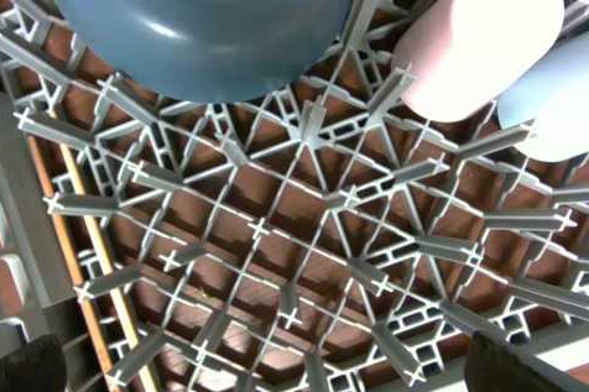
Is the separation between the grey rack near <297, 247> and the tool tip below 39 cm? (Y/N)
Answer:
Y
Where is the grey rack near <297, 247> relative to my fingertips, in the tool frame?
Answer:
2.1 cm right, 7.9 cm down, 20.6 cm forward
